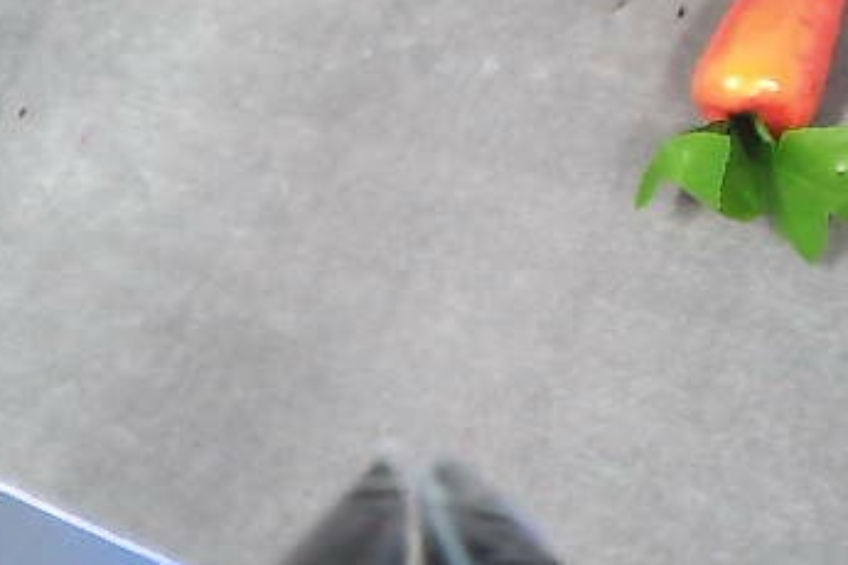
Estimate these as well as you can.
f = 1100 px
[request] Need depth of the carrot near (753, 160) from the camera.
[reply] 358 millimeters
[request] How far left or right should I steer the arm to line up with the carrot near (753, 160)?
[reply] Right 110 millimeters
